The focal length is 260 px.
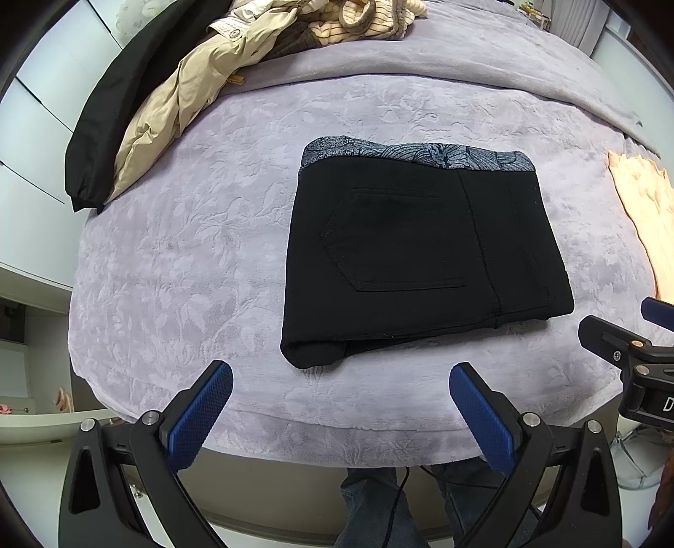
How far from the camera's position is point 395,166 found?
0.229m

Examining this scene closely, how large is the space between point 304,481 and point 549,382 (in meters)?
0.848

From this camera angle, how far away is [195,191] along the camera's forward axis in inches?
12.49

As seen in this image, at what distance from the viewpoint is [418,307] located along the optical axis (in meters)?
0.199

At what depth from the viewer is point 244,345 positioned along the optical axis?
9.96 inches

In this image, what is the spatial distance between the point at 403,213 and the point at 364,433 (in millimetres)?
205

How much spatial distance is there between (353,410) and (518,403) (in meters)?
0.169

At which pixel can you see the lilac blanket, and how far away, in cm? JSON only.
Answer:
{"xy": [190, 253], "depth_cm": 29.4}

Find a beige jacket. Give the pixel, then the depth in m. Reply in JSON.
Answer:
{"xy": [180, 97], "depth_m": 0.284}

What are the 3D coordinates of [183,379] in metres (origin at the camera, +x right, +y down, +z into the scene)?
(-0.182, 0.108, 0.252)

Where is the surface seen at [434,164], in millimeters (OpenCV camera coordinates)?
(99, -124, 228)

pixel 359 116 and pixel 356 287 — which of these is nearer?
pixel 356 287

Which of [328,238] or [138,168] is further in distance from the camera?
[138,168]

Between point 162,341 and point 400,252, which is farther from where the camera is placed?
point 162,341

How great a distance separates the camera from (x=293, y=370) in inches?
9.39

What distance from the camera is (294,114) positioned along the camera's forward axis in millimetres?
322

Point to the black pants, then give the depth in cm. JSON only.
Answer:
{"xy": [421, 253], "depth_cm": 21.0}

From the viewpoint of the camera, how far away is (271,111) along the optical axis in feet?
1.078

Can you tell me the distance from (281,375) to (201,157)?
344 mm

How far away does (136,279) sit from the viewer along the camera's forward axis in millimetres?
296

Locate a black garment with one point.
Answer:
(109,105)
